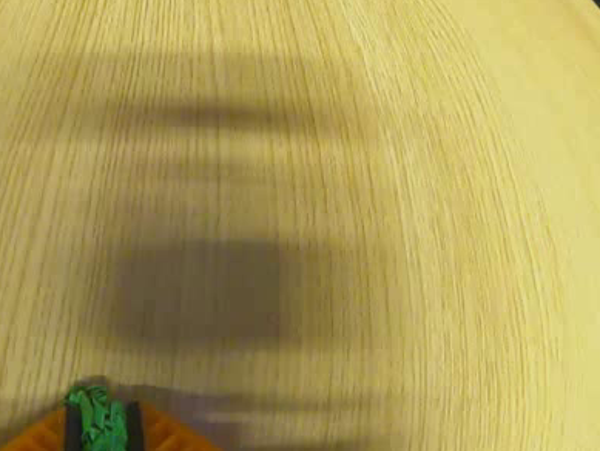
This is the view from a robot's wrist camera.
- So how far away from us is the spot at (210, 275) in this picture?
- 185mm
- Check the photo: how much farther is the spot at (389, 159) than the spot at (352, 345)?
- 41mm
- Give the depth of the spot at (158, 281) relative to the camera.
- 178mm
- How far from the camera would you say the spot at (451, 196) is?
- 233mm
